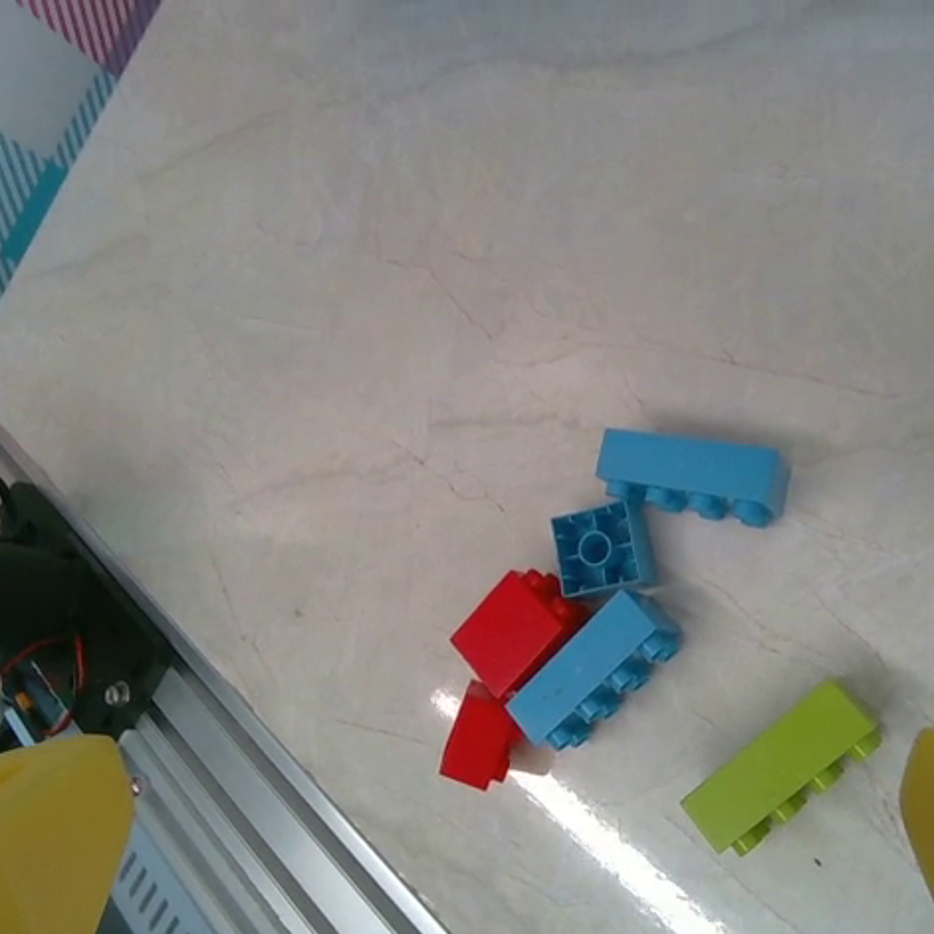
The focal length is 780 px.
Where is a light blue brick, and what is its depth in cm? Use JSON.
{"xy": [603, 544], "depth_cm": 30.5}
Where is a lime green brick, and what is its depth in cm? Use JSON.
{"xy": [794, 762], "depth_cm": 23.9}
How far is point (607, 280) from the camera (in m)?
0.344
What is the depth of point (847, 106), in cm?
30.9
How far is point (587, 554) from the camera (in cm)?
29.9
